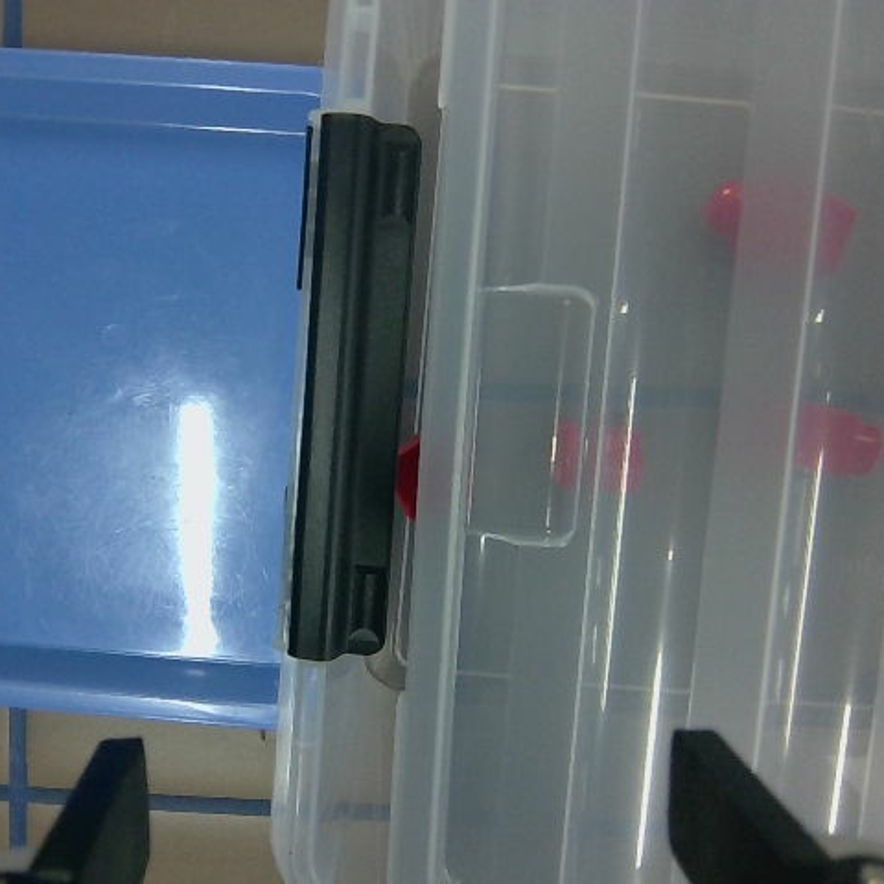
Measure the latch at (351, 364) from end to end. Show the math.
Real size ≈ 17.5 cm
Edges: (336, 657), (364, 115)
Size in the image = √((364 − 336)² + (657 − 115)²) = 543 px
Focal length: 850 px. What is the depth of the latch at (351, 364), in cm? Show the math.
Depth = focal length × real size / size in the image = 850 × 17.5 / 543 = 27.4 cm
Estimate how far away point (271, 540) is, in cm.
45.7
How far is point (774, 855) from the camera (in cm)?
11.0
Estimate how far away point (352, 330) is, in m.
0.273
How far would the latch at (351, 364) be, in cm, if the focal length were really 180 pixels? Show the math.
Depth = focal length × real size / size in the image = 180 × 17.5 / 543 = 5.8 cm
